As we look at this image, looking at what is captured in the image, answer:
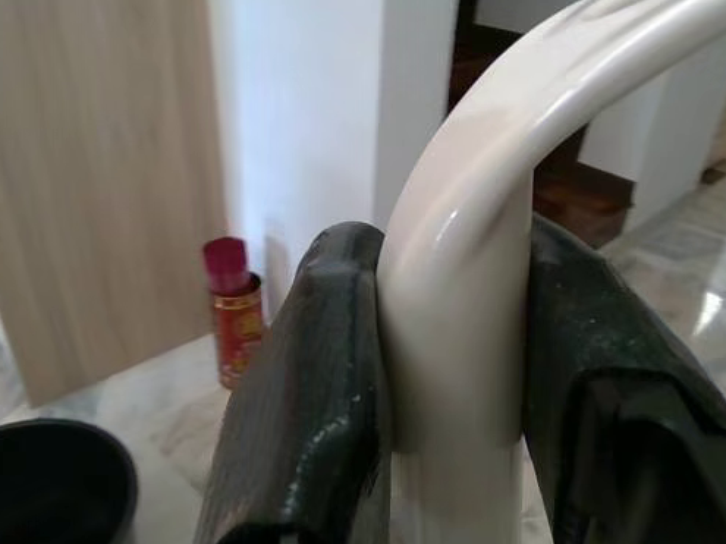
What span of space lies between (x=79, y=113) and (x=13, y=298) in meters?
0.35

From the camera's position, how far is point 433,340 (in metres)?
0.07

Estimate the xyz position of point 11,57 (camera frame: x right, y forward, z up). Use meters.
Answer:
(-0.538, 0.910, 0.328)

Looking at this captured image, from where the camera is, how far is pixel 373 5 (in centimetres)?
81.1

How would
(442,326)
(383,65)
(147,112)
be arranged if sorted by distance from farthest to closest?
(147,112) > (383,65) > (442,326)

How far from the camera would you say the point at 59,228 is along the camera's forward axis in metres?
1.06

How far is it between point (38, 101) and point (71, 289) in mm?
350

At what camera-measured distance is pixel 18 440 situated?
0.81 m

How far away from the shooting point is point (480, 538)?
0.294ft

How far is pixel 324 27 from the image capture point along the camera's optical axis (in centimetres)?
87.6

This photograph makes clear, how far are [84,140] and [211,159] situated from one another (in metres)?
0.26

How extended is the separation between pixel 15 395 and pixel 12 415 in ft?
0.21

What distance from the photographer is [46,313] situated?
43.67 inches

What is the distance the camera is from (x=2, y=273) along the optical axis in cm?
102.6

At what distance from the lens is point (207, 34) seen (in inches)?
43.04

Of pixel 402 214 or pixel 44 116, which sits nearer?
pixel 402 214

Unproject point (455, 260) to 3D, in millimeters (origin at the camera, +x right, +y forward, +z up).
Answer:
(10, 64, 1)

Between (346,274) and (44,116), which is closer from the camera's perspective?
(346,274)

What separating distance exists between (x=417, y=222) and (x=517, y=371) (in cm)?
2.5

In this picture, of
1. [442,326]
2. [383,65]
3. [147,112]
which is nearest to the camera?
[442,326]

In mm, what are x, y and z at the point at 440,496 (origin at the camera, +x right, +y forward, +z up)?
(11, 84, -31)

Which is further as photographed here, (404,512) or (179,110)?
(179,110)

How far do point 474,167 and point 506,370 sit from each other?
0.03 metres
